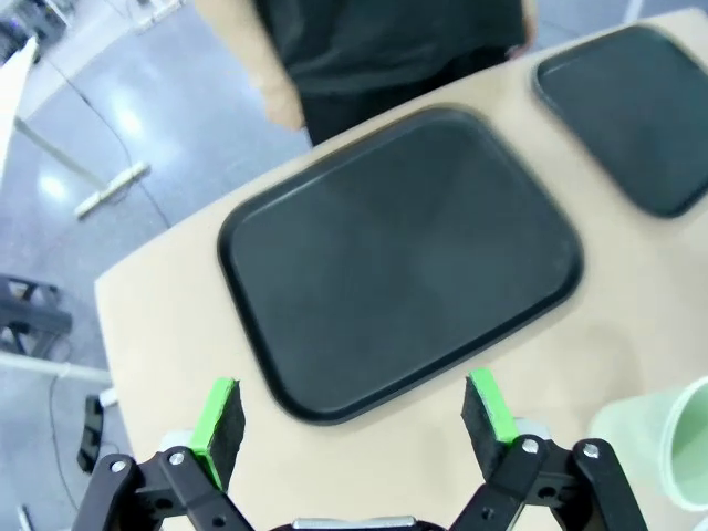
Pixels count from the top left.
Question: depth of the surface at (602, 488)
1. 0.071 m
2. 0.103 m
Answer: 1. 0.071 m

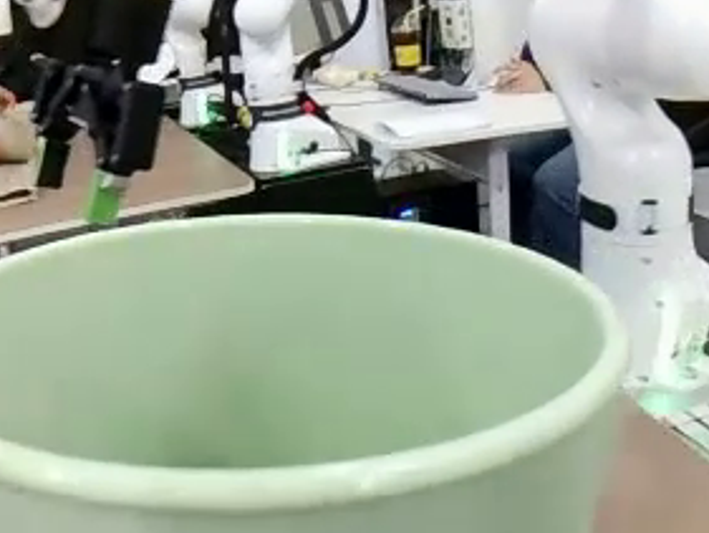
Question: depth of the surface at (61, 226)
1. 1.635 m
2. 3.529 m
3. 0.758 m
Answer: 1. 1.635 m

